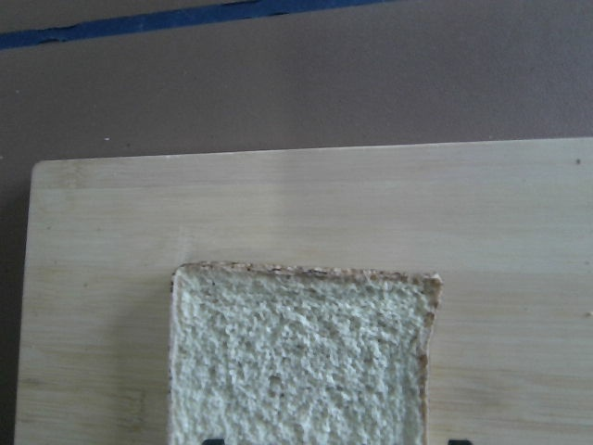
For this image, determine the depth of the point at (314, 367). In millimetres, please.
175 millimetres
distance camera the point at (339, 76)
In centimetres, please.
20.7 centimetres
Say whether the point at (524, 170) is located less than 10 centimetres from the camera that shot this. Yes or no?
no
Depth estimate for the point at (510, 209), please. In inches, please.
7.0 inches
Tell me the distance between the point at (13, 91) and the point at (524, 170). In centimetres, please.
27.1 centimetres
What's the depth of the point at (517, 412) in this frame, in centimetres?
16.7 centimetres
